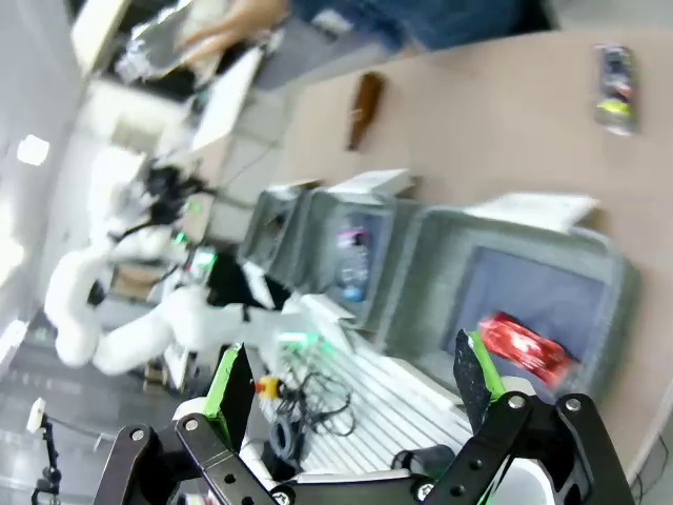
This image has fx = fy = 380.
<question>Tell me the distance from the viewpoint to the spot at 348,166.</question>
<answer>0.874 meters</answer>
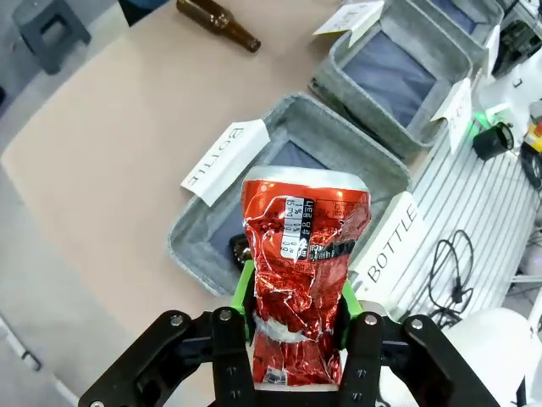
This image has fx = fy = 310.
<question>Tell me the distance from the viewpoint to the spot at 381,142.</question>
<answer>0.492 meters</answer>
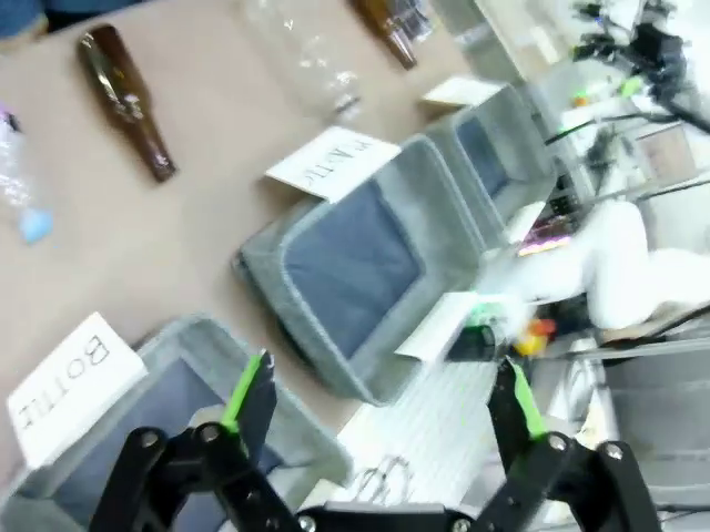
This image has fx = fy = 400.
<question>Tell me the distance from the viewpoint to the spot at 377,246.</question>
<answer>0.558 meters</answer>
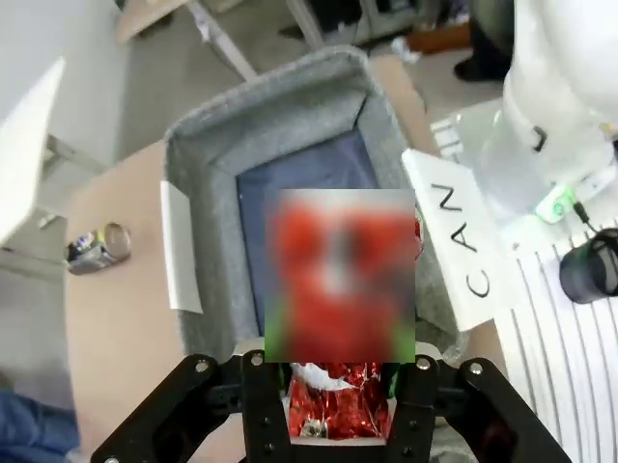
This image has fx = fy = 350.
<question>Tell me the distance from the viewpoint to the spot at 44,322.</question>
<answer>1.579 meters</answer>
